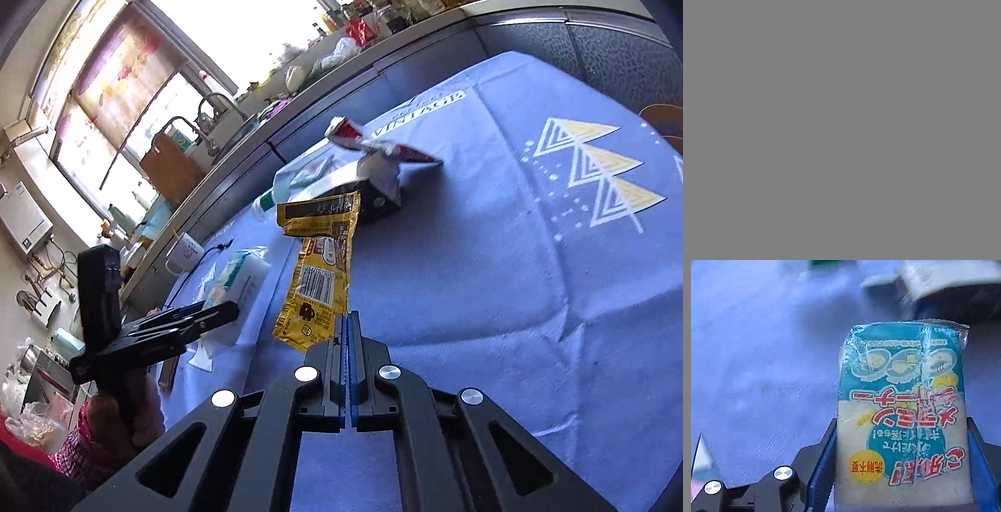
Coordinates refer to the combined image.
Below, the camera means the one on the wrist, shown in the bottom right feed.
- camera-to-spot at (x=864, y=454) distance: 10 cm
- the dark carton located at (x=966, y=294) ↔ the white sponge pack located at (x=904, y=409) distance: 13 cm
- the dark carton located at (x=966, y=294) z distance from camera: 18 cm
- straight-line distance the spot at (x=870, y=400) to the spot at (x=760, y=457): 10 cm
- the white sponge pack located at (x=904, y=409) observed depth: 11 cm
